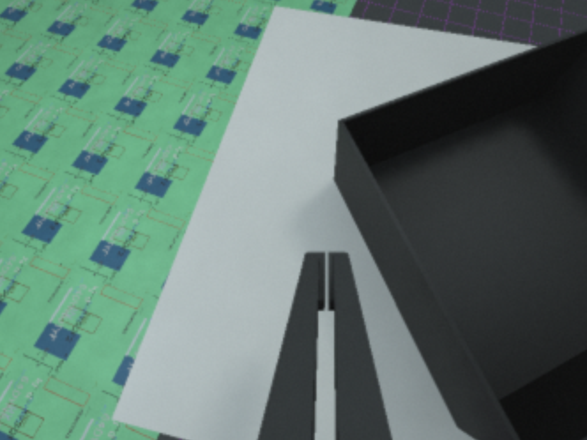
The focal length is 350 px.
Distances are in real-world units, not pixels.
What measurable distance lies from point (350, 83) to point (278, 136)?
0.085 metres

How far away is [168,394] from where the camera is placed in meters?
0.235

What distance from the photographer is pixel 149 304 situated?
3.083 ft

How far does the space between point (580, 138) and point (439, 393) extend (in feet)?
0.749

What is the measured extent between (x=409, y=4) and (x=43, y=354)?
3.506 feet

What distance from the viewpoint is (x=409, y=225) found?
25.1 cm

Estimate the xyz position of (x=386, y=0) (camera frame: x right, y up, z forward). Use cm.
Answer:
(9.8, 23.0, 32.8)

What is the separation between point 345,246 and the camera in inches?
9.97

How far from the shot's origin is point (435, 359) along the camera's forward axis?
0.654 feet

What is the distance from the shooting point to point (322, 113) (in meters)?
0.290

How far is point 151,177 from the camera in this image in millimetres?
1052

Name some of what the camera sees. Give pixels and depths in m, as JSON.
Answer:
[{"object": "bin", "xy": [563, 237], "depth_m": 0.238}]

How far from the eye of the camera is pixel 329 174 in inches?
10.70

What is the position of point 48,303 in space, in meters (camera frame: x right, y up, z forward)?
(-0.606, -0.197, 0.963)
